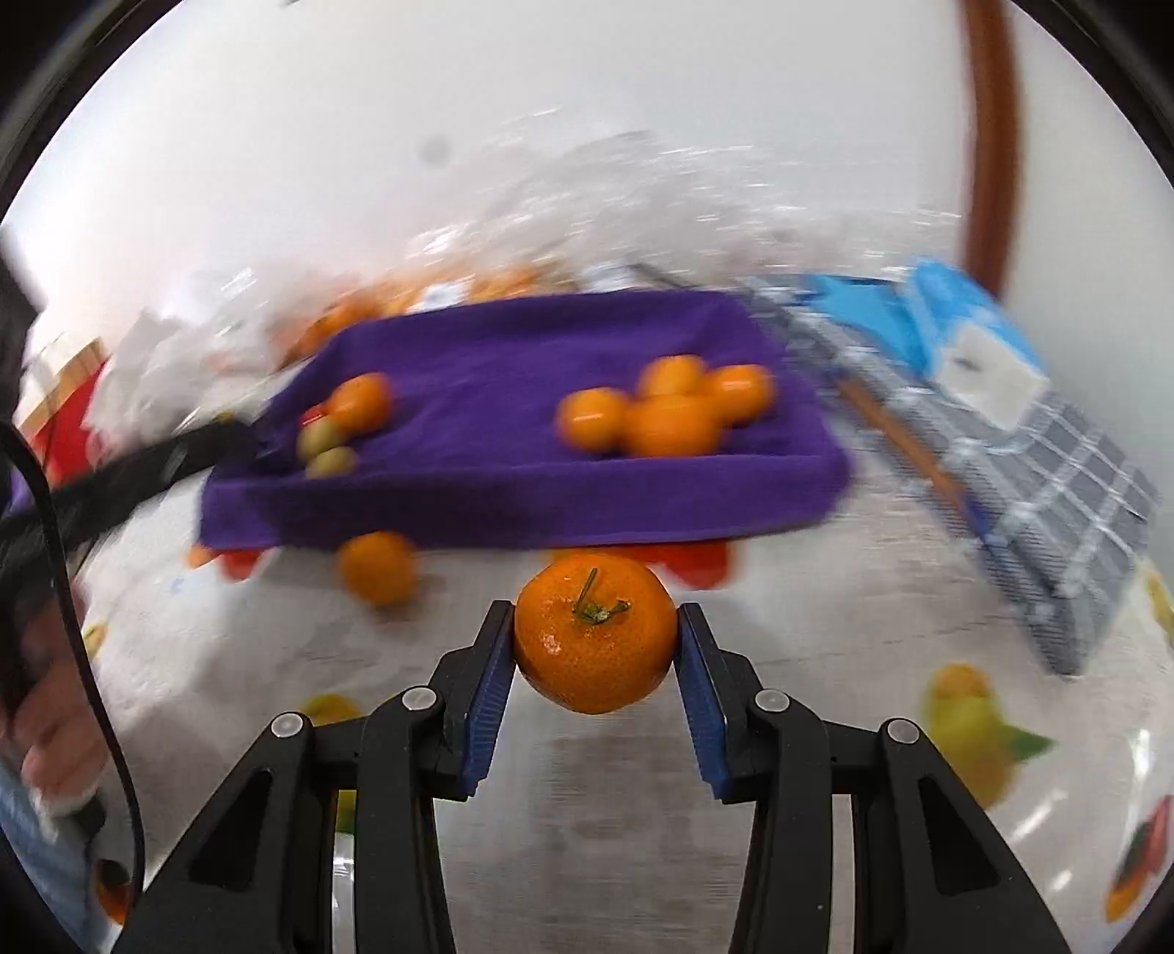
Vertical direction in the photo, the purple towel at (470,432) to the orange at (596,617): down.
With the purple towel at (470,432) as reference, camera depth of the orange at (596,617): closer.
